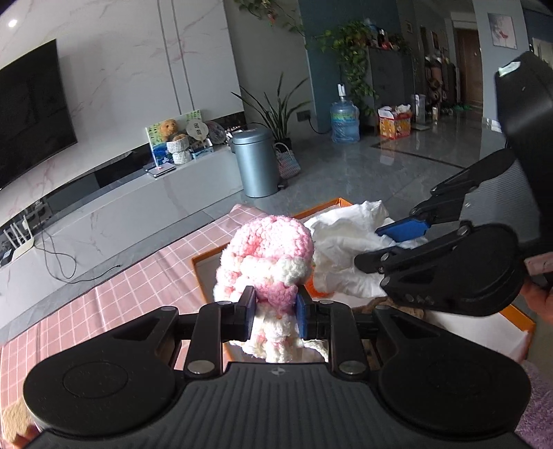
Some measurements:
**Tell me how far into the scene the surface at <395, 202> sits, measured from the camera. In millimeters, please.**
Looking through the camera, the surface at <395, 202> is about 1318 mm away.

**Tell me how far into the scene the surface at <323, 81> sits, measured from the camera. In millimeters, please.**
Looking through the camera, the surface at <323, 81> is about 2146 mm away.

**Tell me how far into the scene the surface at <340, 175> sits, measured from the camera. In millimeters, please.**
Looking through the camera, the surface at <340, 175> is about 1712 mm away.

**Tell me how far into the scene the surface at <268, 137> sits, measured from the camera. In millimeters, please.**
Looking through the camera, the surface at <268, 137> is about 1469 mm away.

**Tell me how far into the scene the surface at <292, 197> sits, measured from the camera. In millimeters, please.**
Looking through the camera, the surface at <292, 197> is about 1549 mm away.

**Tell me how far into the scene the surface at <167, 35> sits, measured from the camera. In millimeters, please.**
Looking through the camera, the surface at <167, 35> is about 1212 mm away.

